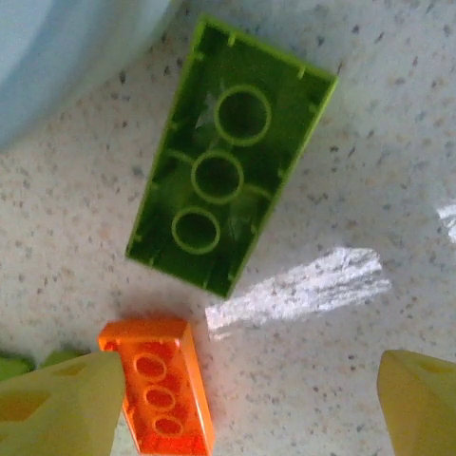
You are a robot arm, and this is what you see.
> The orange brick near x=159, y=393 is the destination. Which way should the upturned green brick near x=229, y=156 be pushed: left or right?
left
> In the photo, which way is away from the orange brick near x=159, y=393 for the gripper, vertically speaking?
up
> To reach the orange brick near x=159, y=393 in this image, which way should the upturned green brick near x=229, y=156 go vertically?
down
